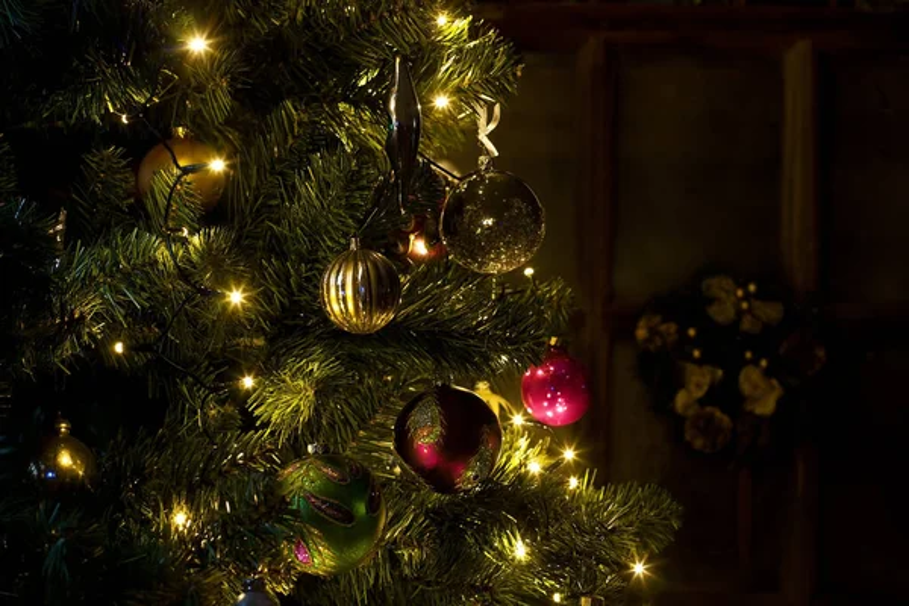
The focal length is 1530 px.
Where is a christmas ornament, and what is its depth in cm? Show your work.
Position in the image: (403, 129)
Endpoints: (400, 58), (403, 211)
Size in the image = √((403 - 400)² + (211 - 58)²) = 153 px
Actual size ≈ 11.5 cm
Distance from the camera = focal length × actual size / size in the image = 1530 × 11.5 / 153 = 115.0 cm
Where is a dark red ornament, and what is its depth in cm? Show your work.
Position in the image: (449, 438)
Endpoints: (409, 402), (488, 474)
Size in the image = √((488 - 409)² + (474 - 402)²) = 107 px
Actual size ≈ 8.6 cm
Distance from the camera = focal length × actual size / size in the image = 1530 × 8.6 / 107 = 123.0 cm
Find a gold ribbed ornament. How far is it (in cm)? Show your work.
Position in the image: (361, 290)
Endpoints: (355, 238), (362, 334)
Size in the image = √((362 - 355)² + (334 - 238)²) = 96 px
Actual size ≈ 7.2 cm
Distance from the camera = focal length × actual size / size in the image = 1530 × 7.2 / 96 = 114.8 cm
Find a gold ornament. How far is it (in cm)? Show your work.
Position in the image: (493, 221)
Endpoints: (491, 167), (493, 273)
Size in the image = √((493 - 491)² + (273 - 167)²) = 106 px
Actual size ≈ 8.7 cm
Distance from the camera = focal length × actual size / size in the image = 1530 × 8.7 / 106 = 125.6 cm
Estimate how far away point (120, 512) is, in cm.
110.1
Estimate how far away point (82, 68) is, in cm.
117.7
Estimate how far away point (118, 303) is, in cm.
116.3
